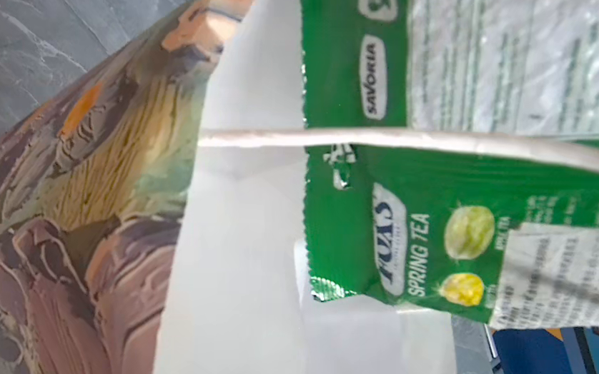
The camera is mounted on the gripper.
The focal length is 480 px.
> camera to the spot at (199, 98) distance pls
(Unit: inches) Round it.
4
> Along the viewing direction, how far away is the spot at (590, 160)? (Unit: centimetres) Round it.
13
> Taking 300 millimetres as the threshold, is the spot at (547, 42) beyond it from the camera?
Nope.
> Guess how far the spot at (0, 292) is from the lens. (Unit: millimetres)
111
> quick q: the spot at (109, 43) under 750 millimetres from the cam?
Yep.
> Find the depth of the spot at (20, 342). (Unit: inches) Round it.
4
